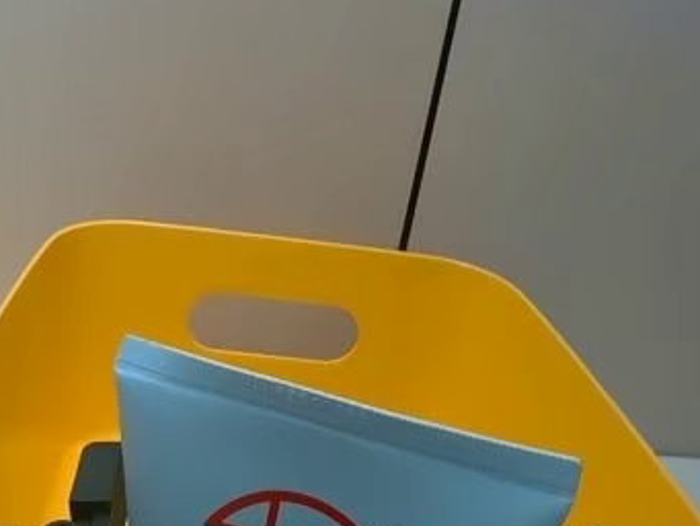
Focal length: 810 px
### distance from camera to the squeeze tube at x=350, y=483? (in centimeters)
Roughly 13.4 centimeters

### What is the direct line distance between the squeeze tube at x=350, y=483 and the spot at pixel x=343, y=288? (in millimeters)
Roughly 241 millimeters

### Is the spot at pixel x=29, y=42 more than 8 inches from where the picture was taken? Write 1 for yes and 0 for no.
1

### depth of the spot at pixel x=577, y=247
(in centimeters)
Roughly 42.3 centimeters

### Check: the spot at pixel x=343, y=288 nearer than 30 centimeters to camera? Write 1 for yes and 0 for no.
0

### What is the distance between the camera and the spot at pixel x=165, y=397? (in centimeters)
Roughly 13.8 centimeters

